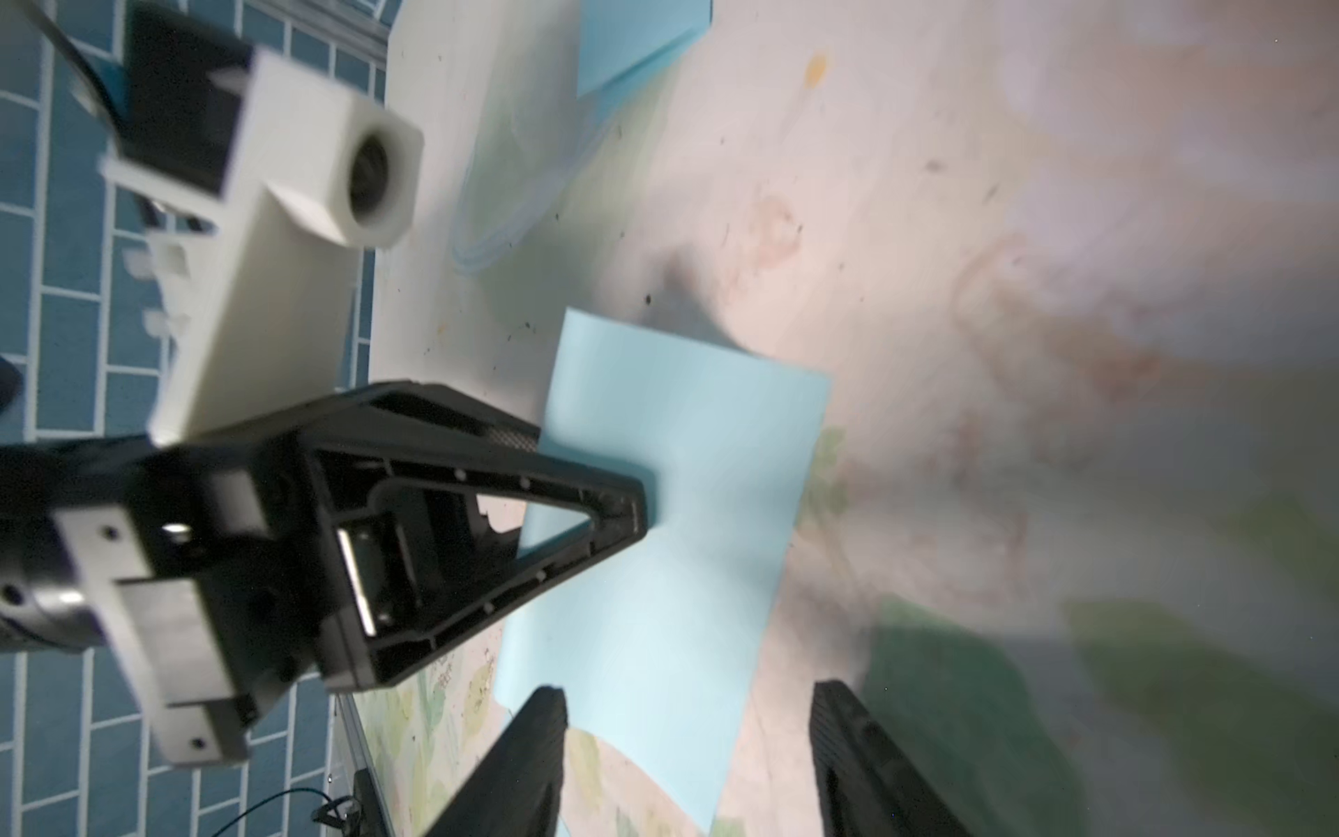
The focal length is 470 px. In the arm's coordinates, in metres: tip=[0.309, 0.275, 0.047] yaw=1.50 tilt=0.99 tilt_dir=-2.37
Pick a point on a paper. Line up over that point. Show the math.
Paper: at (674, 552)
Where the gripper would land: (772, 668)
Error right in the image ≈ -0.030 m
Error up in the image ≈ 0.024 m
Image right, in the arm's axes = (cos(yaw), sin(yaw)) = (cos(1.50), sin(1.50)) = (0.071, 0.997)
Image up, in the arm's axes = (-sin(yaw), cos(yaw)) = (-0.997, 0.071)
Move = error right × image right + error up × image up = -0.030 × (0.071, 0.997) + 0.024 × (-0.997, 0.071) = (-0.026, -0.028) m
Goal = tip + move = (0.309, 0.275) + (-0.026, -0.028) = (0.283, 0.247) m
Distance to move = √((-0.026)² + (-0.028)²) = 0.038 m
Already lined up (within 0.02 m)? 0.038 ≥ 0.02, so no
